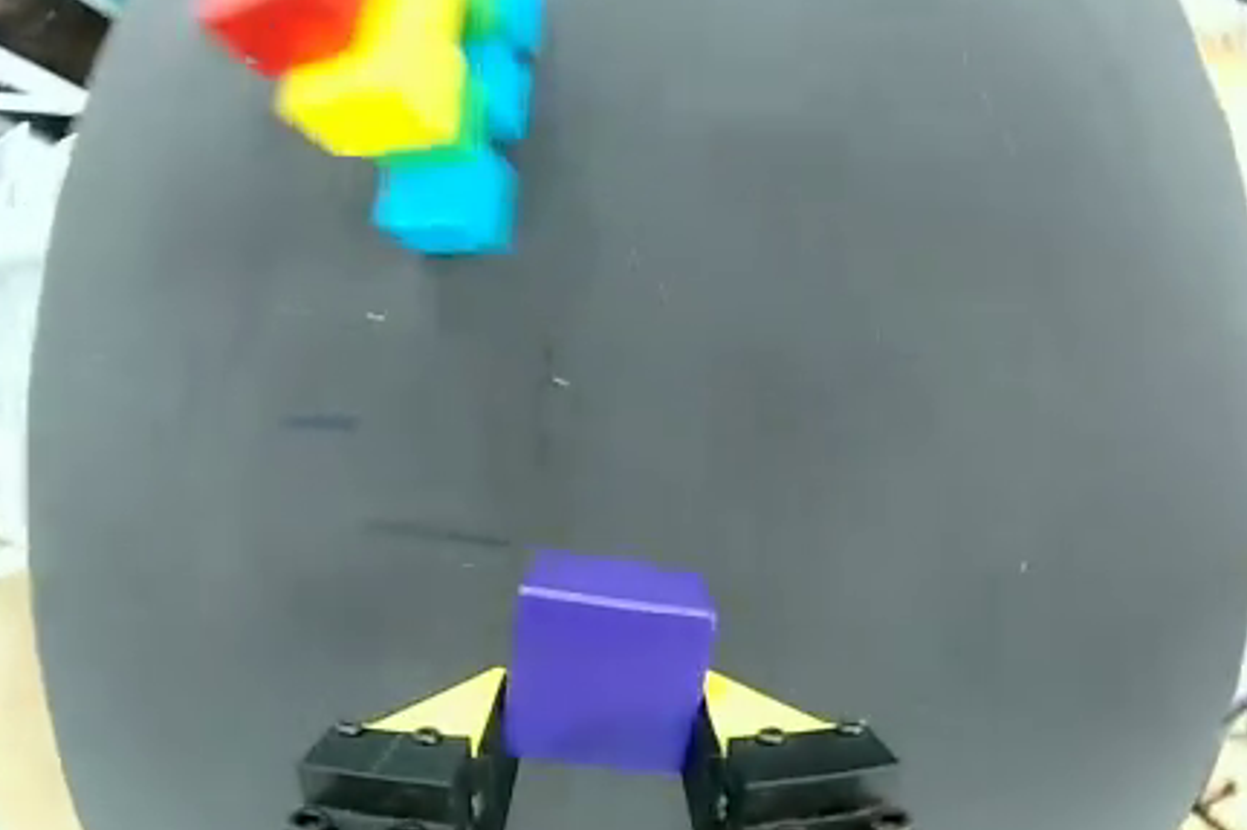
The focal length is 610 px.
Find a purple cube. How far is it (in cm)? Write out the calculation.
Pixel: (611, 634)
Opposite edges: (513, 651), (700, 676)
Apparent size = sqrt((700 - 513)**2 + (676 - 651)**2) = 189 px
Actual size ~ 2.9 cm
Depth = focal length * actual size / apparent size = 610 * 2.9 / 189 = 9.4 cm
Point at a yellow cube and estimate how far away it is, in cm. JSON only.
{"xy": [386, 93], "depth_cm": 11.8}
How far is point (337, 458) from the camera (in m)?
0.212
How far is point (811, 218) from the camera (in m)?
0.184
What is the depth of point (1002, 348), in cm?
17.3
